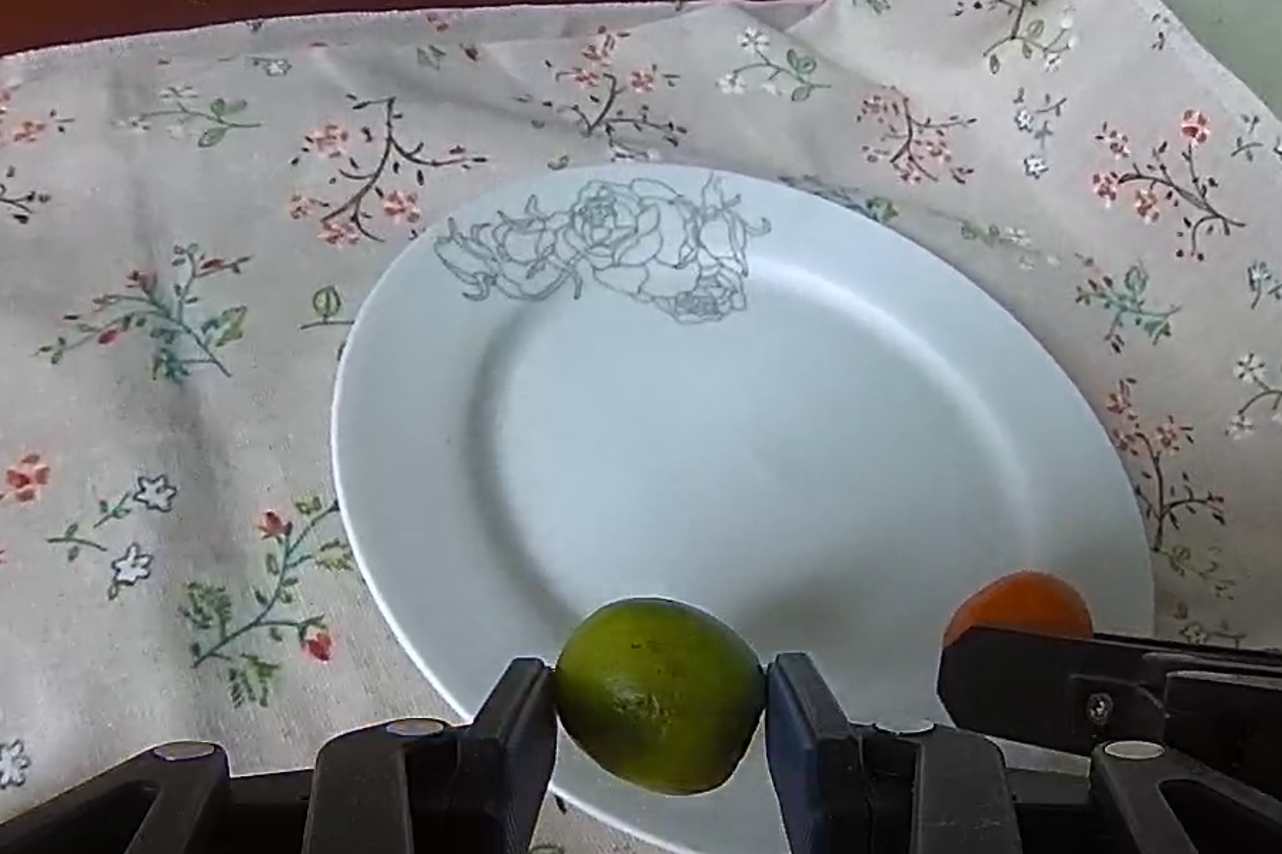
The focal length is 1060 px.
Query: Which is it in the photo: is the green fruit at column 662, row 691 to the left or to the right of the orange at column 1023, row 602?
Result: Left.
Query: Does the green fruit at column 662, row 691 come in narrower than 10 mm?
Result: No.
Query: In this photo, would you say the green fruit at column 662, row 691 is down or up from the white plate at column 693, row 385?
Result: Down.
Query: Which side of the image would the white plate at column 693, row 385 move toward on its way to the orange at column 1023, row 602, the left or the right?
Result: Right.
